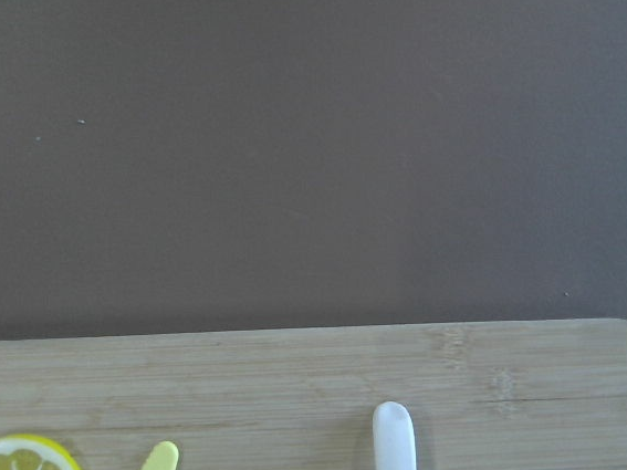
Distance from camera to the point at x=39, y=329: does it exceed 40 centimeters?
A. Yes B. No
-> B
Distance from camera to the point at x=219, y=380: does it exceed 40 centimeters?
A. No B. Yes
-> A
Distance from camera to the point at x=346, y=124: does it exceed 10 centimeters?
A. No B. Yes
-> B
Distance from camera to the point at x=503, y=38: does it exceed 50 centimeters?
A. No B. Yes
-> A
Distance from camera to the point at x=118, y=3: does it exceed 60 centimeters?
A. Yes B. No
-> B
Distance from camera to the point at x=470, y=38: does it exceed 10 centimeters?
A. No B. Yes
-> B
